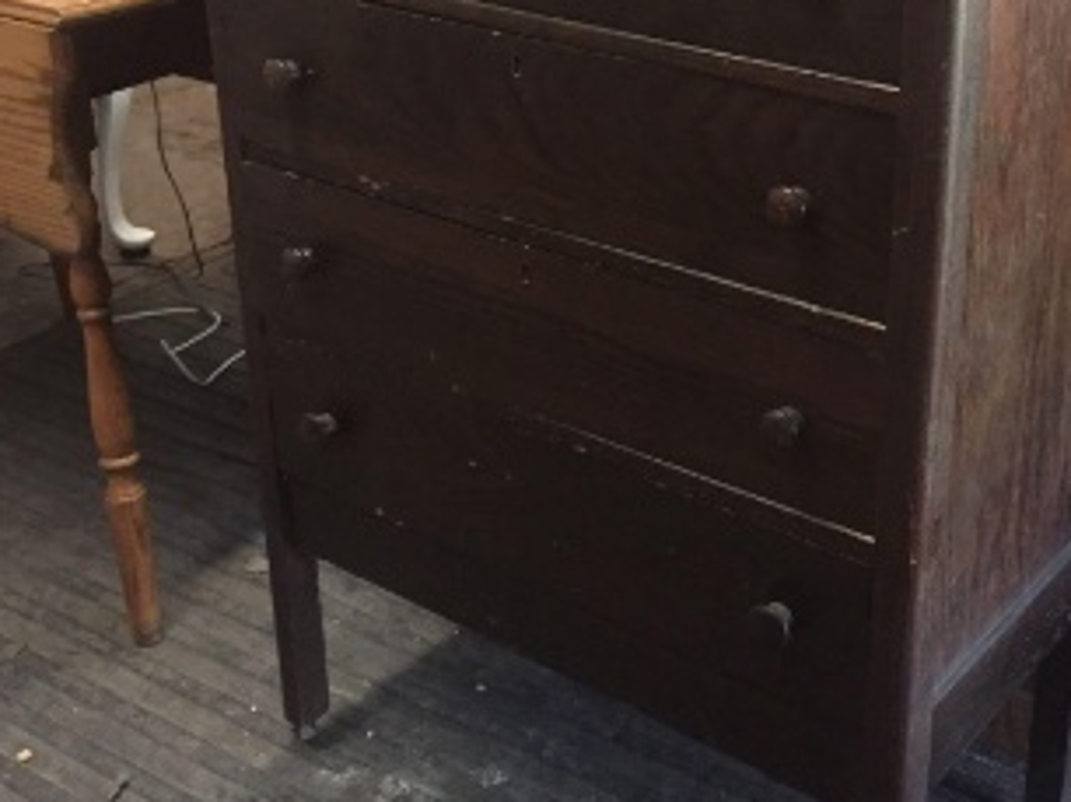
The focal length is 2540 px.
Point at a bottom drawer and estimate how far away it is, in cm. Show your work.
Pixel: (582, 565)
Opposite edges: (274, 411), (862, 698)
Apparent size = sqrt((862 - 274)**2 + (698 - 411)**2) = 654 px
Physical size ~ 58.2 cm
Distance = focal length * physical size / apparent size = 2540 * 58.2 / 654 = 226.0 cm
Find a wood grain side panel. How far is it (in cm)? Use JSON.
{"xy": [1058, 106], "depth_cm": 205.0}
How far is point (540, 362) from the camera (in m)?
2.214
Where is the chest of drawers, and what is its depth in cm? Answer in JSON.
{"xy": [691, 75], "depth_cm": 199.3}
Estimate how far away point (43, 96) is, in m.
2.511
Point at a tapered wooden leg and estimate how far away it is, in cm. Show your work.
Pixel: (113, 439)
Opposite edges: (82, 253), (152, 642)
Apparent size = sqrt((152 - 82)**2 + (642 - 253)**2) = 395 px
Physical size ~ 42.0 cm
Distance = focal length * physical size / apparent size = 2540 * 42.0 / 395 = 270.1 cm
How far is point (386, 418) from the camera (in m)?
2.370
